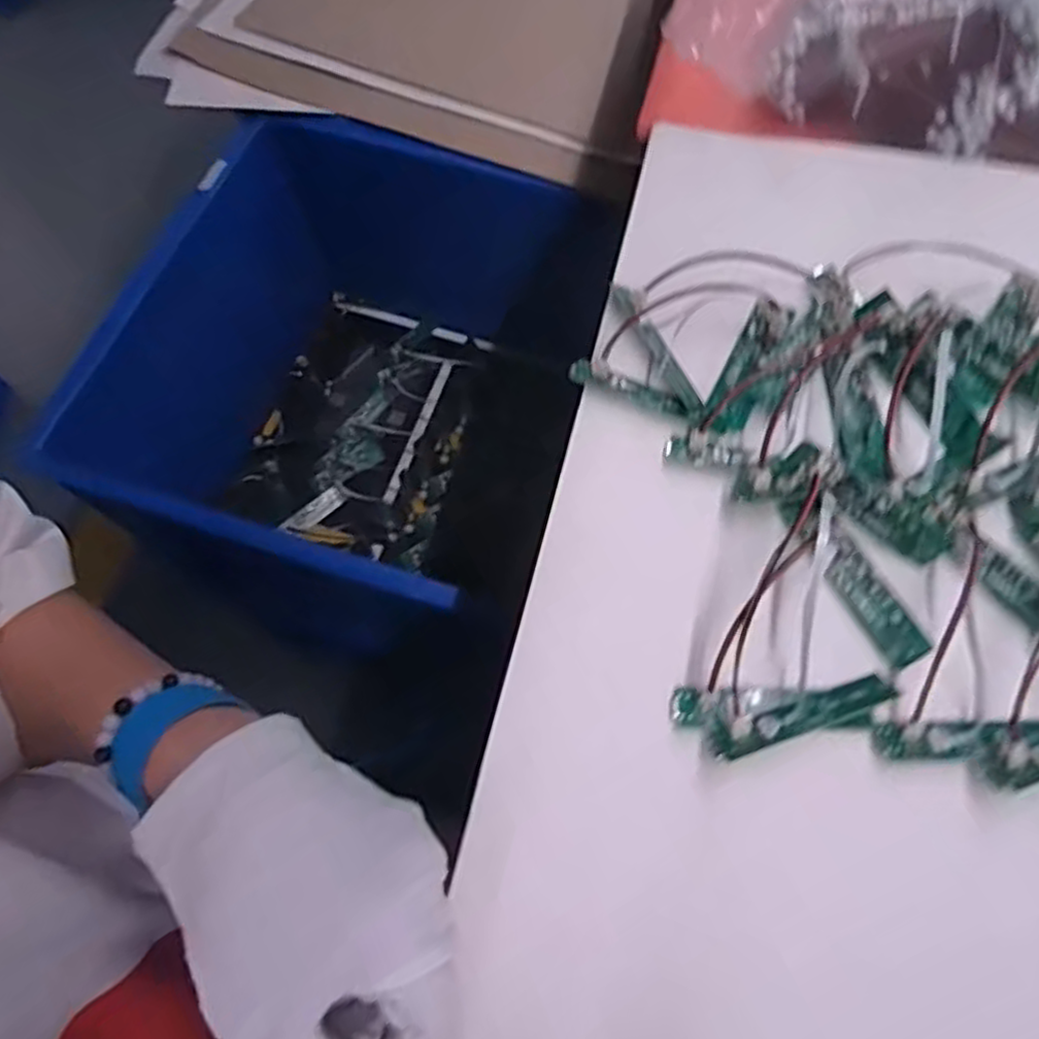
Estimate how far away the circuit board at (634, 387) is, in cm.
38.6
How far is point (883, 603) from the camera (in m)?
0.334
